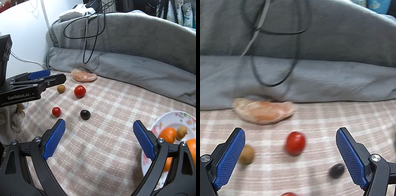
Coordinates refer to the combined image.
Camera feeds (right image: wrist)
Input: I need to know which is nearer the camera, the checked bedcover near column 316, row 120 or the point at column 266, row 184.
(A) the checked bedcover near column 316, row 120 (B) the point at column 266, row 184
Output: B
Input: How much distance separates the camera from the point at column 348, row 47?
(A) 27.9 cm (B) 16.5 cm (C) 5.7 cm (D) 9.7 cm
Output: A
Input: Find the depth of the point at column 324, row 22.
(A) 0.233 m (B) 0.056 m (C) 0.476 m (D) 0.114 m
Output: A
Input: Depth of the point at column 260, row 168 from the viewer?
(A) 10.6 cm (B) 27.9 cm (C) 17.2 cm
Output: C
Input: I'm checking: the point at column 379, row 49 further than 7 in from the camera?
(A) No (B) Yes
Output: B
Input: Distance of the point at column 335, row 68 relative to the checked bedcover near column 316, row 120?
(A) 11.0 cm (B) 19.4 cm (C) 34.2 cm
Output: A
